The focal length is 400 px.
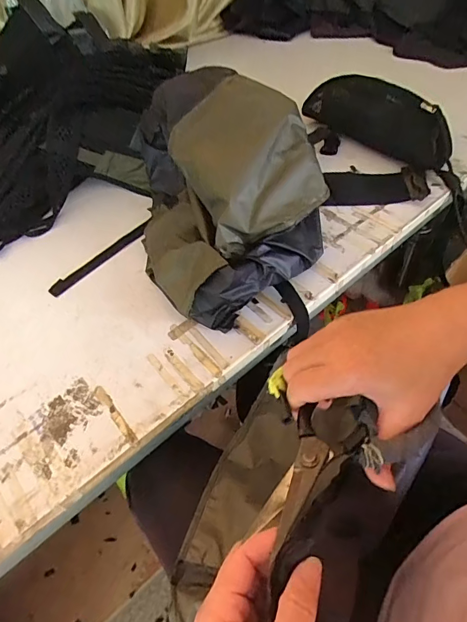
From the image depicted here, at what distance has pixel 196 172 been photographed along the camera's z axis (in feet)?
1.675

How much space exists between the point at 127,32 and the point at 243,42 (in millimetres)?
311

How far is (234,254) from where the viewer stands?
49.5 cm

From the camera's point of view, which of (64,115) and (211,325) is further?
(64,115)

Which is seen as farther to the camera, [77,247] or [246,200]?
[77,247]

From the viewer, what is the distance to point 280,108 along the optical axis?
52.6cm

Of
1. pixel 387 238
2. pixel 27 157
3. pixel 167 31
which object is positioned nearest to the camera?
pixel 387 238

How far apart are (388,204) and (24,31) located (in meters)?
0.740

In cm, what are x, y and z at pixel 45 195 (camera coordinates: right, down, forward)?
(-30.3, -18.7, 64.0)

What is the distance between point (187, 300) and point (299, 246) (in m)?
0.165

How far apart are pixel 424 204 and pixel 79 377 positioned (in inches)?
21.53

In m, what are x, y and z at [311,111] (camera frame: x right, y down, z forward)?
(0.151, -0.388, 0.769)

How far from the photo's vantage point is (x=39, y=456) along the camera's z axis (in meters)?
0.416

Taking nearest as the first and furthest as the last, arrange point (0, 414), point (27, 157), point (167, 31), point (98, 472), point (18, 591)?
point (98, 472) → point (0, 414) → point (27, 157) → point (18, 591) → point (167, 31)

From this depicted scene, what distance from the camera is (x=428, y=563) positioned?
329mm

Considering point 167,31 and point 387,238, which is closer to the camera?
point 387,238

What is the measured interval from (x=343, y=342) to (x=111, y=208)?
49.9 cm

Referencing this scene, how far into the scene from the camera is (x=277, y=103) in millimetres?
531

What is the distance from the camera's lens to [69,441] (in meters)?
0.423

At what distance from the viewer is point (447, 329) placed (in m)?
0.273

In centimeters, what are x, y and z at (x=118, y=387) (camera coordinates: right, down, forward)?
(-13.3, 8.9, 45.8)

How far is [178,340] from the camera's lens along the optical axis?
0.493m

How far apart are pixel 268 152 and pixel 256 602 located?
47.0 centimetres
